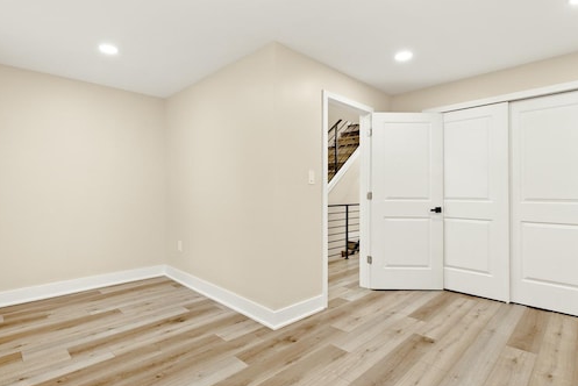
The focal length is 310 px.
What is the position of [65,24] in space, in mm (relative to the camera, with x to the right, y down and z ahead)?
(-1758, -1318, 2334)

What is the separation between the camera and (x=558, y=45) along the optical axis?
2.85 metres

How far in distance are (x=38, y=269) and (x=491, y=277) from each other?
4.82 metres

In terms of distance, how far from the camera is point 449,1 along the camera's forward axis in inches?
86.1

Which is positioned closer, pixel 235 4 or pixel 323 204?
pixel 235 4

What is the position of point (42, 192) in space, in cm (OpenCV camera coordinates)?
(-269, -1, 323)

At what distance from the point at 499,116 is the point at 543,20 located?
3.57ft

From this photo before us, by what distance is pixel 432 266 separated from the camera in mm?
3683

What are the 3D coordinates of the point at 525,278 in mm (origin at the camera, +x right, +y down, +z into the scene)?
(2368, 863, 3269)

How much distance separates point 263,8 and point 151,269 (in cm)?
344

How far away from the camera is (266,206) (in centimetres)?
271

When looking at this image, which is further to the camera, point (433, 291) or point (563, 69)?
point (433, 291)

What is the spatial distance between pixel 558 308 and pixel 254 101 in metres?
3.46

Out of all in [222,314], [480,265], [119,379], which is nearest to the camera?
[119,379]

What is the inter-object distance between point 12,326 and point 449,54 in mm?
4582

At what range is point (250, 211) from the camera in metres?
2.87

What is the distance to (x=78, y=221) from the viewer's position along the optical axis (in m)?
3.48

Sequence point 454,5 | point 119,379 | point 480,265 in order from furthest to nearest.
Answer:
point 480,265 > point 454,5 > point 119,379

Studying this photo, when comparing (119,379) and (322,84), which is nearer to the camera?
(119,379)

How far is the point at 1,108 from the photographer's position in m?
2.97

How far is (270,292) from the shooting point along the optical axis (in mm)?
2669

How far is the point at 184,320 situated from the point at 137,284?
1382mm

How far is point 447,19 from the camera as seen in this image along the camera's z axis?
2402 millimetres
